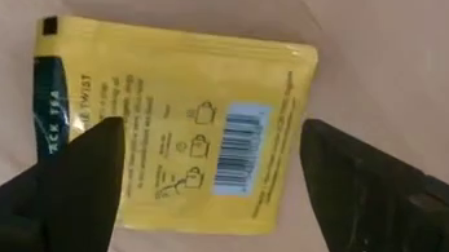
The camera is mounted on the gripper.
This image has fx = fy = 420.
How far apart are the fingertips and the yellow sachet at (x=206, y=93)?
1.5 cm
